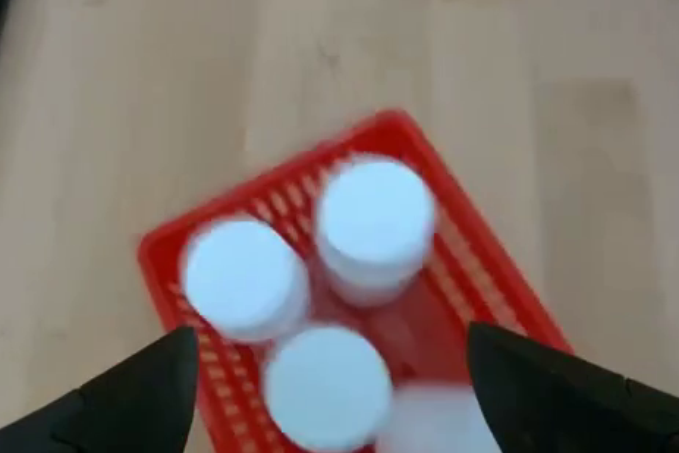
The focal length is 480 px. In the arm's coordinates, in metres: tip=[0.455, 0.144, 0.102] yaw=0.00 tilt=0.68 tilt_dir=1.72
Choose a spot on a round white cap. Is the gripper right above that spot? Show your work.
Round white cap: pixel (329, 384)
Where the gripper would land: (333, 353)
Offset right in the picture: about -0.002 m
Offset up in the picture: about -0.009 m
Picture right, in the arm's axes = (cos(yaw), sin(yaw)) = (cos(0.00), sin(0.00)) = (1.000, 0.000)
Picture up, in the arm's axes = (-sin(yaw), cos(yaw)) = (0.000, 1.000)
Move = offset right * picture right + offset up * picture up = -0.002 * (1.000, 0.000) + (-0.009) * (0.000, 1.000) = (-0.002, -0.009) m
New position = tip + move = (0.455, 0.144) + (-0.002, -0.009) = (0.453, 0.135) m
Length of the move = sqrt((-0.002)^2 + (-0.009)^2) = 0.009 m
Lined up (within 0.02 m)? 0.009 < 0.02, so yes
